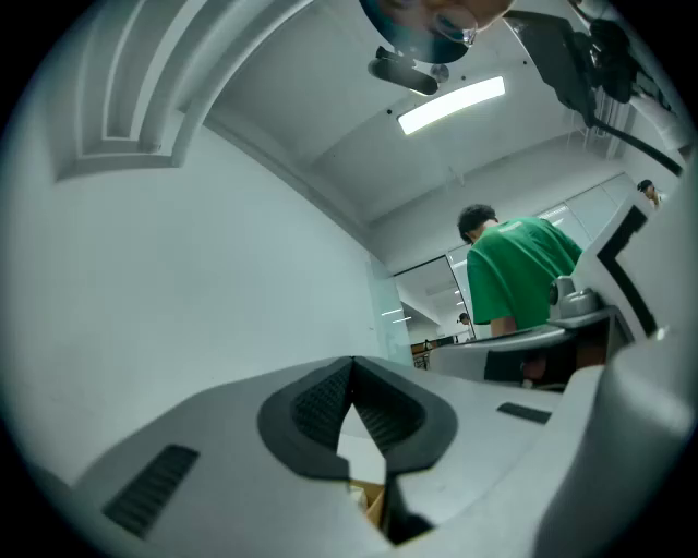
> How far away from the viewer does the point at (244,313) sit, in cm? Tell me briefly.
Depth: 65 cm.
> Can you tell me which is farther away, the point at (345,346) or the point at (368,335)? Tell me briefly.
I'd go with the point at (368,335).
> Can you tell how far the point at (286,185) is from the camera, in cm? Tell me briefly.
That's 112 cm.
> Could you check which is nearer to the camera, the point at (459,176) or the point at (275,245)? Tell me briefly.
The point at (275,245) is in front.
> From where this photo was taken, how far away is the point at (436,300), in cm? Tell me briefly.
Looks like 369 cm.
